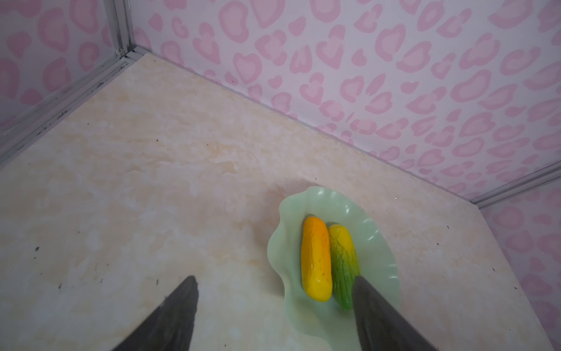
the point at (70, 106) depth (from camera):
33.7 centimeters
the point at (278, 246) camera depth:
28.1 centimeters
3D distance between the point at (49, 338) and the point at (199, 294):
14.2 centimeters
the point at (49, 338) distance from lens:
19.6 centimeters
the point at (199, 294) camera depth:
26.1 centimeters
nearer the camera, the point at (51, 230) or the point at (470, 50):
The point at (51, 230)
